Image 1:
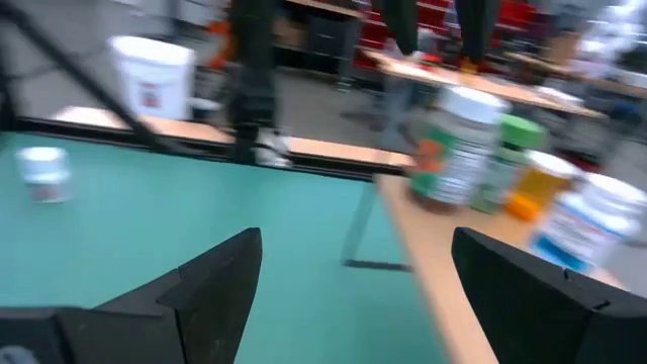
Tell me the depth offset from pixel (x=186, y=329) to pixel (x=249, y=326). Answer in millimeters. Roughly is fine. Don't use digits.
two hundred seventy-seven millimetres
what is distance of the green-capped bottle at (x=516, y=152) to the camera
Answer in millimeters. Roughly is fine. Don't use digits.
three hundred eight millimetres
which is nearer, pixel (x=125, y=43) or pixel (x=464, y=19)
pixel (x=464, y=19)
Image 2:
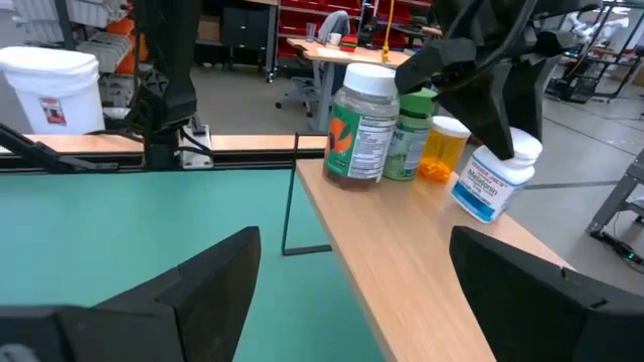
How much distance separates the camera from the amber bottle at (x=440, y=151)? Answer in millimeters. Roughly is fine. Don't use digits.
three hundred fifty-four millimetres
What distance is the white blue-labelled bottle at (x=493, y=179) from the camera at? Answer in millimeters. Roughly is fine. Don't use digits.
two hundred eighty-five millimetres
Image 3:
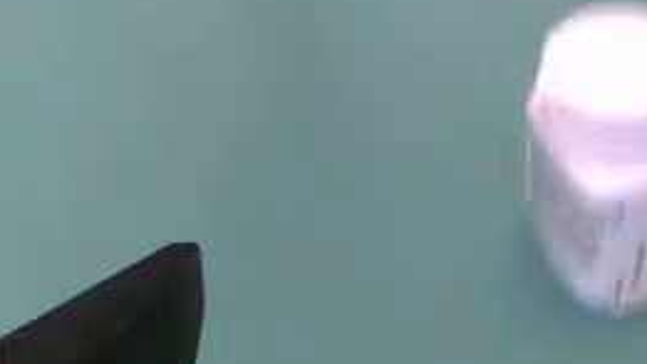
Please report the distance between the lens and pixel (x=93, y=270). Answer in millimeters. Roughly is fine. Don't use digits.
two hundred ninety-four millimetres
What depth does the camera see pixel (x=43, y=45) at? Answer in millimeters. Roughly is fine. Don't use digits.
three hundred eighty-nine millimetres
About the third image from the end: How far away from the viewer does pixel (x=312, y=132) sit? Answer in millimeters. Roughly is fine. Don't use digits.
two thousand nine hundred thirty millimetres
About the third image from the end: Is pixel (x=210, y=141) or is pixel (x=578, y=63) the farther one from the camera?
pixel (x=578, y=63)
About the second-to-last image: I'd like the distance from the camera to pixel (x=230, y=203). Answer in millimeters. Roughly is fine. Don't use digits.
five hundred eleven millimetres
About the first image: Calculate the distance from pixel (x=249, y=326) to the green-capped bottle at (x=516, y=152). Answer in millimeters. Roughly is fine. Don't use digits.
three hundred seventeen millimetres
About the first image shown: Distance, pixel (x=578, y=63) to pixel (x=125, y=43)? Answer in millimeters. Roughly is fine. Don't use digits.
three thousand four hundred thirty-one millimetres
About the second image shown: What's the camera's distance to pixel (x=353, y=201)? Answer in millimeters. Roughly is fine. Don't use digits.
three hundred eleven millimetres
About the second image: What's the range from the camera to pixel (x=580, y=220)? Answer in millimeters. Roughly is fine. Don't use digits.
two thousand three hundred eighty-five millimetres
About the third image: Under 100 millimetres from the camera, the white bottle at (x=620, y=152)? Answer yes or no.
no
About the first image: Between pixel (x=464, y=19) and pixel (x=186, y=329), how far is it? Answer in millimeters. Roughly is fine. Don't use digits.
two hundred twenty-seven millimetres
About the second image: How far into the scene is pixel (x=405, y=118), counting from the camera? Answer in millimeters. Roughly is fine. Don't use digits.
three hundred twenty-five millimetres
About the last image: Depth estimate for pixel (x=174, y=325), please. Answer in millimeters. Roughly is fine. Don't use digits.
ninety-five millimetres
